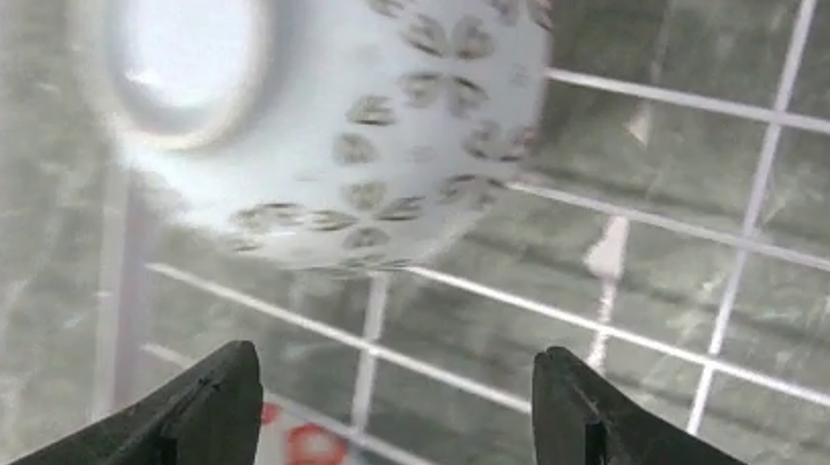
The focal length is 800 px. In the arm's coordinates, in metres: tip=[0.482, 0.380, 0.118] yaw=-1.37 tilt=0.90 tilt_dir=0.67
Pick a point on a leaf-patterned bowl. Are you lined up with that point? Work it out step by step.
Leaf-patterned bowl: pixel (317, 17)
Where the gripper would land if lowered straight down: (579, 291)
Gap right in the image ~ -0.019 m
Gap up in the image ~ 0.063 m
Image right, in the arm's axes = (cos(yaw), sin(yaw)) = (cos(-1.37), sin(-1.37)) = (0.199, -0.980)
Image up, in the arm's axes = (-sin(yaw), cos(yaw)) = (0.980, 0.199)
Move = gap right * image right + gap up * image up = -0.019 * (0.199, -0.980) + 0.063 * (0.980, 0.199) = (0.058, 0.031) m
Goal = tip + move = (0.482, 0.380) + (0.058, 0.031) = (0.540, 0.411) m
Length of the move = sqrt(0.058**2 + 0.031**2) = 0.066 m
Lined up (within 0.02 m)? 0.066 >= 0.02, so no
